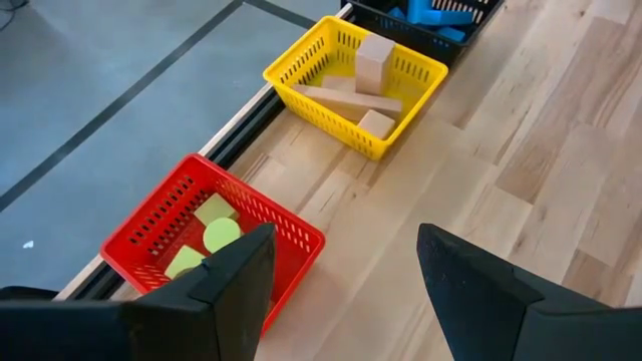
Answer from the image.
<question>Would a sideways shift to the camera's left take the gripper away from or toward the light green block at (215, 210)?</question>
<answer>Toward</answer>
<question>From the camera's view, which side of the light green block at (215, 210), left or right, is farther from the gripper?</question>
<answer>Left</answer>
